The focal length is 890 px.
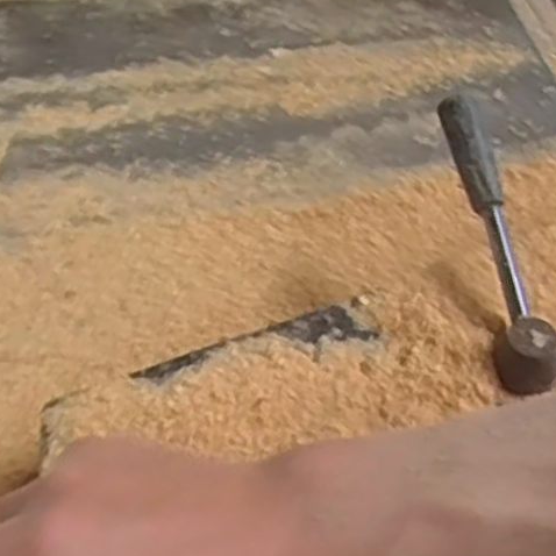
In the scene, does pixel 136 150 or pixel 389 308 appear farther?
pixel 136 150

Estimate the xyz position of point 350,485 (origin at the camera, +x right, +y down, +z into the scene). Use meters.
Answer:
(0.026, 0.073, 0.317)

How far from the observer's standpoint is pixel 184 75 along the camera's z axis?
0.696 metres

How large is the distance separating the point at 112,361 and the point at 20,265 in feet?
0.334

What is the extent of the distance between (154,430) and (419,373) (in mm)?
128

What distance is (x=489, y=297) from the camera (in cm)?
46.0

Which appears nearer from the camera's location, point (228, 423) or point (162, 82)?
point (228, 423)

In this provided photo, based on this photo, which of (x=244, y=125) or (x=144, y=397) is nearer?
(x=144, y=397)

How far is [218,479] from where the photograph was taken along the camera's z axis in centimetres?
32.5

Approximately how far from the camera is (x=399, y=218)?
579mm

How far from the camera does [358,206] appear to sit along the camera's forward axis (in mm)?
589

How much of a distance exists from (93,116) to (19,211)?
0.332ft

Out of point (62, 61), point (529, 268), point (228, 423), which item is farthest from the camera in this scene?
point (62, 61)

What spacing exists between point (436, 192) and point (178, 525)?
1.117ft

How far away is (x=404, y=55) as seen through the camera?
70.3 cm

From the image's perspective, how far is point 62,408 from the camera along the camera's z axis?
17.55 inches

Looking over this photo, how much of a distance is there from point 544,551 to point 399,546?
0.164 ft

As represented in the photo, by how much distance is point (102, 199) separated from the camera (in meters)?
0.611

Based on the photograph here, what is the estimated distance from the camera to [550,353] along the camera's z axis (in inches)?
16.18

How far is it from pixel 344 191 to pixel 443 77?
0.152 meters

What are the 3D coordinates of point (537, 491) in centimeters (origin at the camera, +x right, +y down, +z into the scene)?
(8.8, 7.2, 29.8)

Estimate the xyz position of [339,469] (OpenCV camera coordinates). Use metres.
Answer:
(0.022, 0.069, 0.325)

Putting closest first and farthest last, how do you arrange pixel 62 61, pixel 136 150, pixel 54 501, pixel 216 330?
pixel 54 501 < pixel 216 330 < pixel 136 150 < pixel 62 61
